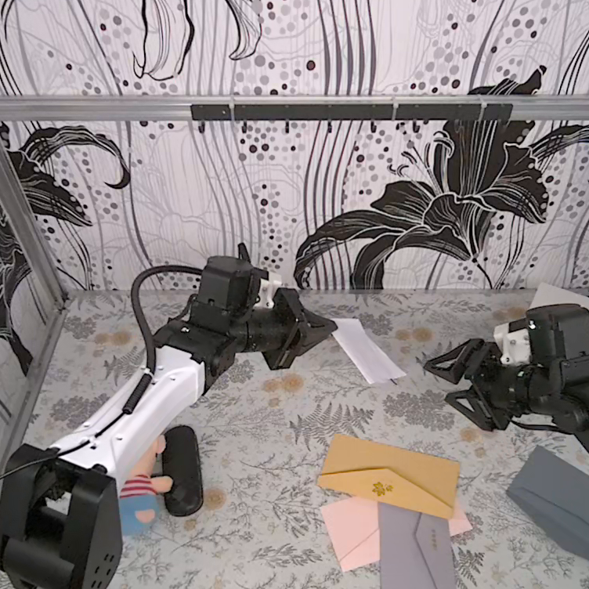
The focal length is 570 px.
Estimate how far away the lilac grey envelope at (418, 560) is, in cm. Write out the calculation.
Real size ≈ 11.3 cm
Edge pixels: (381, 560), (455, 560)
Size in pixels = 455 − 381 = 74 px
Distance = focal length × real size ÷ size in pixels = 570 × 11.3 ÷ 74 = 87.0 cm
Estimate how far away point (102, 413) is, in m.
0.533
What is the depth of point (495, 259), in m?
1.214
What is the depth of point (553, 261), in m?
1.216
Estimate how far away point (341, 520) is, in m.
0.916
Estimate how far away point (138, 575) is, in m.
0.863
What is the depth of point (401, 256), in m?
1.207
